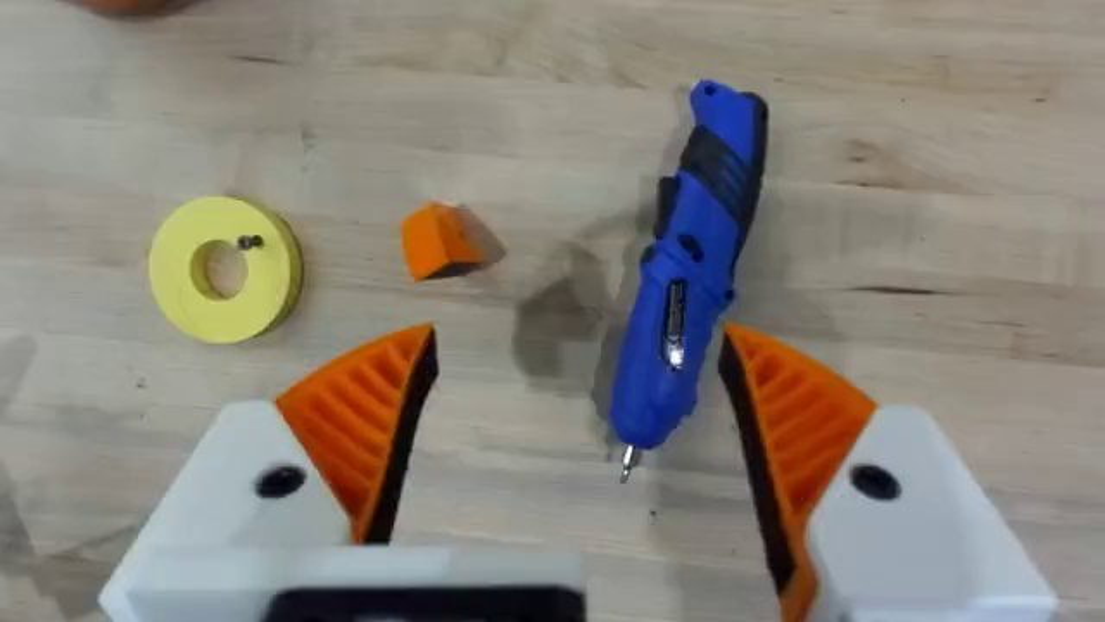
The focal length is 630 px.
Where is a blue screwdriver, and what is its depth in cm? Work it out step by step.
Location: (708, 201)
Edges: (648, 448), (732, 89)
Size in the image = sqrt((732 - 648)^2 + (448 - 89)^2) = 369 px
Actual size ≈ 20.1 cm
Depth = focal length * actual size / size in the image = 630 * 20.1 / 369 = 34.3 cm
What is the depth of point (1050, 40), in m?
0.36
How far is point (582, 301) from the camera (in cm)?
38.8
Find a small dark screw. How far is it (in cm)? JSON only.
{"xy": [251, 241], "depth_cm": 37.3}
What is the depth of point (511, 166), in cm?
38.5
